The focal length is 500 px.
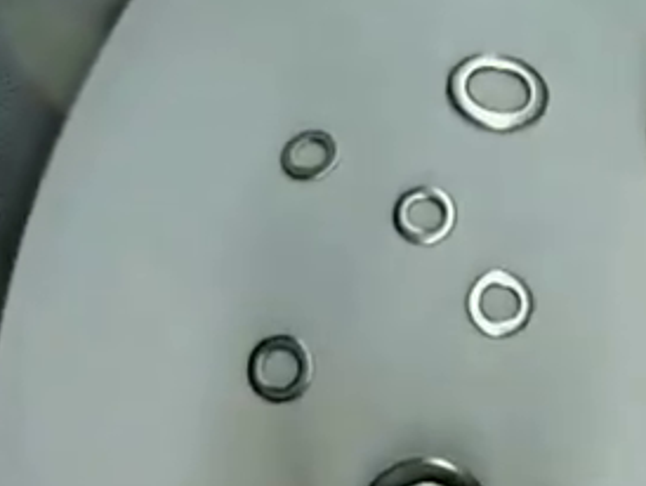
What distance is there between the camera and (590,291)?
0.424 feet

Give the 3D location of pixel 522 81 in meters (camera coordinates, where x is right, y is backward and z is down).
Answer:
(0.069, -0.163, -0.060)

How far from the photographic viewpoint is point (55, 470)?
136 mm

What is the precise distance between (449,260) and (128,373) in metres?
0.103

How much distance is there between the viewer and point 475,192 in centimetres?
14.8

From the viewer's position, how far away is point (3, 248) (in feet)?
0.605

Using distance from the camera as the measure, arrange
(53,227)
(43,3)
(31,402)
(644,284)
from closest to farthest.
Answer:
(644,284) < (31,402) < (53,227) < (43,3)

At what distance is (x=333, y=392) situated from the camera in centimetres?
13.1

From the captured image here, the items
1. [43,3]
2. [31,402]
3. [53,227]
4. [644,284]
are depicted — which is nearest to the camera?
[644,284]

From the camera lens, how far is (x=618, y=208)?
5.42 inches

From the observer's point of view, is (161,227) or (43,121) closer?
(161,227)

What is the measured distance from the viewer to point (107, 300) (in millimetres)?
156

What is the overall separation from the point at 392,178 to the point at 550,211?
0.050 meters

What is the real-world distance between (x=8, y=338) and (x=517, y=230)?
18.1cm

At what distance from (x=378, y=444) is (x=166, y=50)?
17.8cm

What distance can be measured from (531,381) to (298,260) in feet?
0.246

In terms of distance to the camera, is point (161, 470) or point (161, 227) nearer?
point (161, 470)

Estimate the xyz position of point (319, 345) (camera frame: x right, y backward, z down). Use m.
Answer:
(-0.001, -0.137, 0.028)

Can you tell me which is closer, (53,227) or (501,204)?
(501,204)

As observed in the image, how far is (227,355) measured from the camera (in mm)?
141

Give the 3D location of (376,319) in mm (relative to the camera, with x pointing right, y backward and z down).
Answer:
(15, -137, 21)

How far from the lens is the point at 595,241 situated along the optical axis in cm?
13.5

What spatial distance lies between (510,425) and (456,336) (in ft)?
0.094
